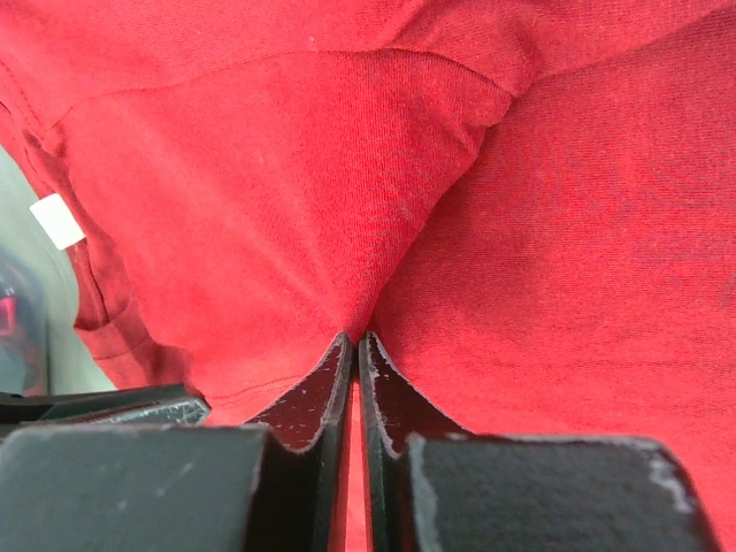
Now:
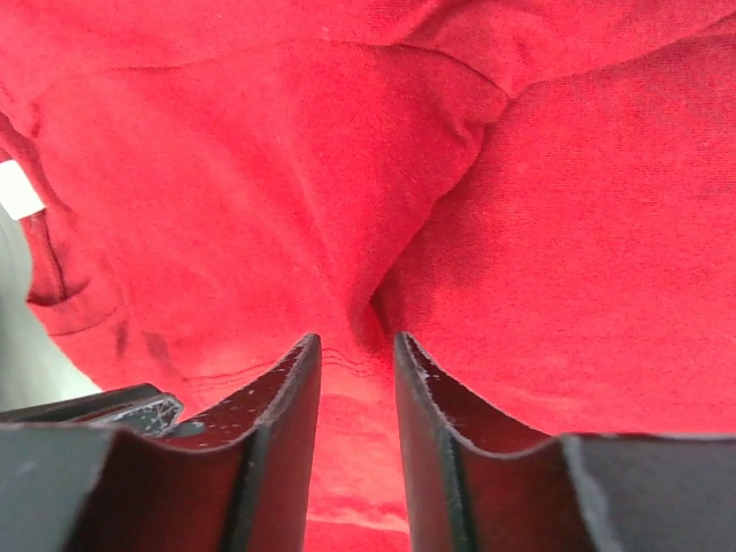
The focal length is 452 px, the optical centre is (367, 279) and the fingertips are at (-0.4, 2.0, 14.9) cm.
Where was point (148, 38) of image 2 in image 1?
[144, 59]
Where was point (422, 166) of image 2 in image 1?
[418, 178]
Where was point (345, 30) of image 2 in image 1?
[332, 38]
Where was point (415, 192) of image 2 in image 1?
[412, 207]
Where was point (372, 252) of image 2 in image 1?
[369, 273]
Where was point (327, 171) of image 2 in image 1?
[320, 190]
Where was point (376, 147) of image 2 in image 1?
[369, 161]
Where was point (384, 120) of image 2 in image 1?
[376, 131]
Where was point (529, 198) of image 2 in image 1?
[550, 206]
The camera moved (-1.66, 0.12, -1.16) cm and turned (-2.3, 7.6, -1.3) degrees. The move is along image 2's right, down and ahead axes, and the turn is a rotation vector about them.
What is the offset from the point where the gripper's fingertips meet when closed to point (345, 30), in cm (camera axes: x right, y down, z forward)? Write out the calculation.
Match in image 1: (332, 38)
Lens distortion: small
Corrected for the turn = (332, 38) rotated by (2.3, -7.6, 1.3) degrees = (275, 8)
Shift in x = 275 - 345 = -70 px
Pixels from centre = 275 - 367 = -92 px
Depth = (focal length × move right - pixels from centre × move ahead) / shift = (452 × (-1.66) - (-92) × (-1.16)) / (-70) = (-750.32 - 106.72) / (-70) = -857.04 / (-70) = 12.2 cm
Right of the camera = (x - centre x) × depth / focal length = (345 - 367) × 12.2 / 452 = -0.6 cm
Down from the camera = (y - centre y) × depth / focal length = (30 - 279) × 12.2 / 452 = -6.7 cm
From the fingertips = (right, down, depth) - fingertips = (-0.6, -6.7, 12.2) - (-0.4, 2.0, 14.9) = (-0.2, -8.7, -2.7) cm
Between the fingers? no
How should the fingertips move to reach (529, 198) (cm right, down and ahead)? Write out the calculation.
Match in image 1: (550, 206)
Lens distortion: small
Corrected for the turn = (550, 206) rotated by (2.3, -7.6, 1.3) degrees = (486, 194)
Shift in x = 486 - 529 = -43 px
Pixels from centre = 486 - 367 = 119 px
Depth = (focal length × move right - pixels from centre × move ahead) / shift = (452 × (-1.66) - 119 × (-1.16)) / (-43) = (-750.32 - (-138.04)) / (-43) = -612.28 / (-43) = 14.2 cm
Right of the camera = (x - centre x) × depth / focal length = (529 - 367) × 14.2 / 452 = 5.1 cm
Down from the camera = (y - centre y) × depth / focal length = (198 - 279) × 14.2 / 452 = -2.5 cm
From the fingertips = (right, down, depth) - fingertips = (5.1, -2.5, 14.2) - (-0.4, 2.0, 14.9) = (5.5, -4.5, -0.7) cm
Between the fingers? no
